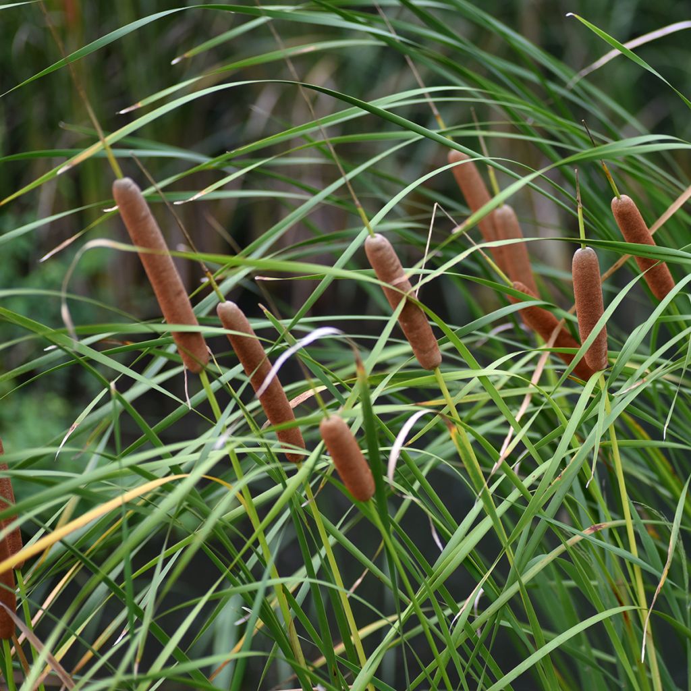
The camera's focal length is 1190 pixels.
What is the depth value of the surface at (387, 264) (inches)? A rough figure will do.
about 33 in
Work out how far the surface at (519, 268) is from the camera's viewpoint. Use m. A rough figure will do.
about 1.18 m
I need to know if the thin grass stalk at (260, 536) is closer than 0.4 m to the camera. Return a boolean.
false
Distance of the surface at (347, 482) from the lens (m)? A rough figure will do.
about 0.79 m
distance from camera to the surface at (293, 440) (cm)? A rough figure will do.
about 89 cm
